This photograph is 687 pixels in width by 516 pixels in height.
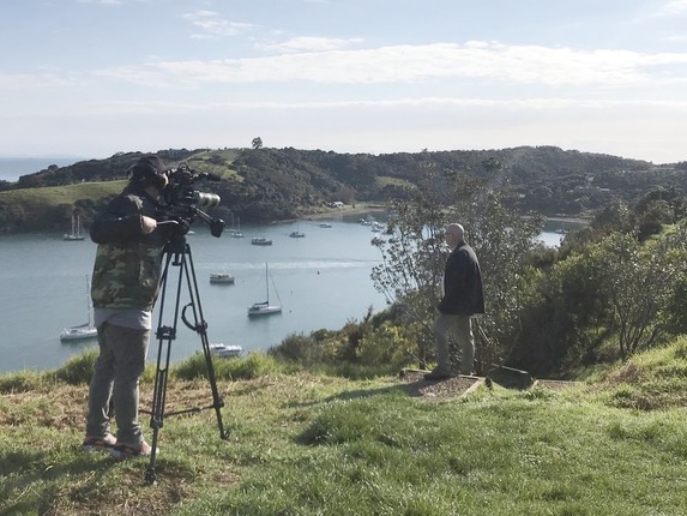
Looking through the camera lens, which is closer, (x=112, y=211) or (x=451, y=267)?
(x=112, y=211)

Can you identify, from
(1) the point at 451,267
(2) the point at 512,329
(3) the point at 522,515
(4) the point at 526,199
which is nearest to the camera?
(3) the point at 522,515

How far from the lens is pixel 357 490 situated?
3.79 metres

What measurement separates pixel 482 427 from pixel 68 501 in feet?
9.53

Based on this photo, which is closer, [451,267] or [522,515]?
[522,515]

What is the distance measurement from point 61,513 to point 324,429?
1.99 meters

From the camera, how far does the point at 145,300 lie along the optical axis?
4.23 m

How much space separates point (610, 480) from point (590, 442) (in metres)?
0.73

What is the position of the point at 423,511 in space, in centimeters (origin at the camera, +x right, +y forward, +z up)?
(41, 348, -130)

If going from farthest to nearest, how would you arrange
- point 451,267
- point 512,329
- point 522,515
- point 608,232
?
point 608,232
point 512,329
point 451,267
point 522,515

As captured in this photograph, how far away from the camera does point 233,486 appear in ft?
13.0

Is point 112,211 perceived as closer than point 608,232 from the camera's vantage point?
Yes

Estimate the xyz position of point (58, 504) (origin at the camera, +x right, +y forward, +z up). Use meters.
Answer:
(-1.51, 3.60, -1.30)

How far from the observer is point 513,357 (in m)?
20.3

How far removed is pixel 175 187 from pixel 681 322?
12.0 meters

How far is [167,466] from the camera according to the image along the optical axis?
416cm

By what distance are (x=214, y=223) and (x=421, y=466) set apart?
211 cm

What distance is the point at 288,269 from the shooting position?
71.2 meters

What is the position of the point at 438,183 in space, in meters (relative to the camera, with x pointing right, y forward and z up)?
(2.13, 15.20, 1.68)

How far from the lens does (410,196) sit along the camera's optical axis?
15.6 metres

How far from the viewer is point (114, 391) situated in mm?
4279

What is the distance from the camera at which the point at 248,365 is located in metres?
8.49

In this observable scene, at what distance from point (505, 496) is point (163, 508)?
6.26 feet
